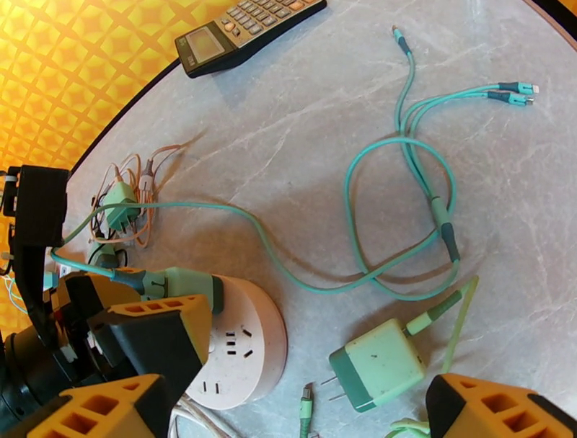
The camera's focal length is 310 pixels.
If the gripper slid straight sideways into the green plug at (x=184, y=282), which side of the green plug at (x=184, y=282), as the camera sees it, would take the hit, left or right?
Answer: Right.
A graduated filter darkens the photo progressively toward its top edge. Which of the calculator at (x=245, y=29) or the round white socket at (x=241, y=346) gets darkened more?
Answer: The calculator.
Seen from the camera, does reaching the loose green charger block at (x=375, y=364) from its left put the hand between the calculator at (x=245, y=29) and the loose green charger block at (x=375, y=364)?
Answer: Yes.
If tape were laid horizontally from the left edge of the picture, which would it reach only using more tape, the green plug at (x=184, y=282) or the loose green charger block at (x=375, y=364)?
Answer: The loose green charger block.
In a depth map where nearer surfaces are rendered brighter, which of the round white socket at (x=241, y=346) or the calculator at (x=245, y=29) would appear brighter?
Answer: The round white socket.
